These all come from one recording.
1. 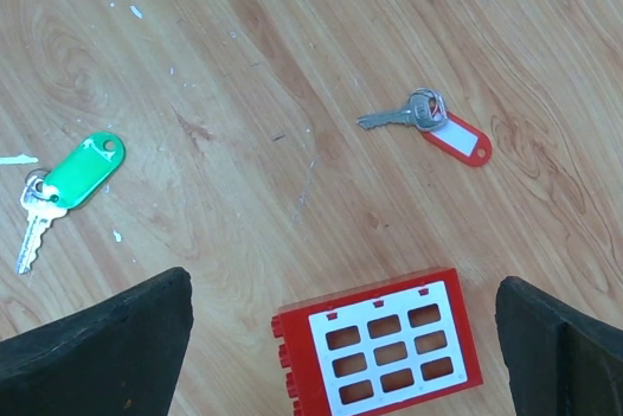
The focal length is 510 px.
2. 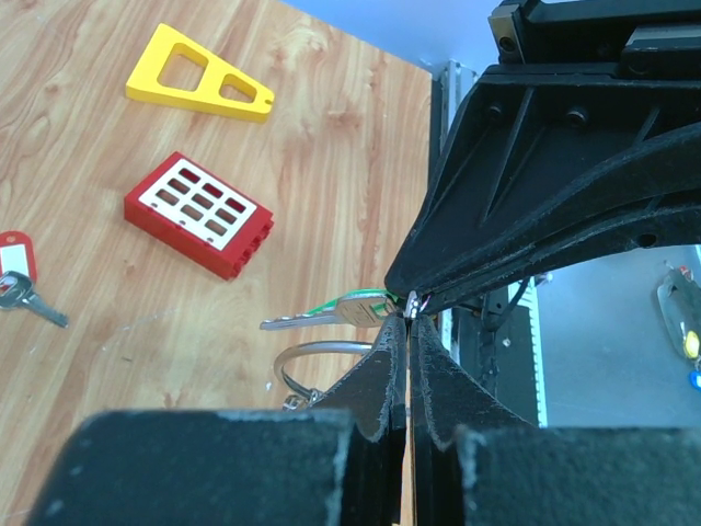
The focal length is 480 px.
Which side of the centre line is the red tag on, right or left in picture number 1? right
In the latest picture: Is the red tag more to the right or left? left
